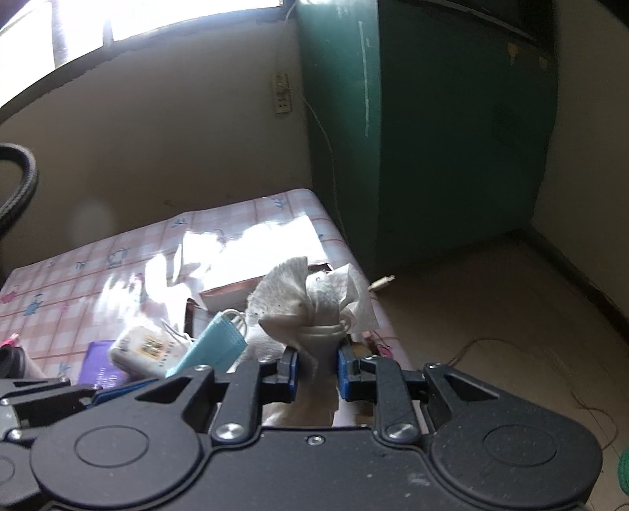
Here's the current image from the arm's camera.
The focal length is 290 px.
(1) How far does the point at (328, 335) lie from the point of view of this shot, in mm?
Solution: 126 millimetres
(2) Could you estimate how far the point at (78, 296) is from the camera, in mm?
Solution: 413 millimetres
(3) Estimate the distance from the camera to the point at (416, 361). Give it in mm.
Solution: 783 millimetres
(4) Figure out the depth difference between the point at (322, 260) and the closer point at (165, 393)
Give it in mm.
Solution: 359 millimetres
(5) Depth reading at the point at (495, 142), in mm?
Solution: 699 millimetres
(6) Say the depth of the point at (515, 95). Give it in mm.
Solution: 605 millimetres
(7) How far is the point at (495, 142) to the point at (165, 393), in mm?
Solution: 965 millimetres
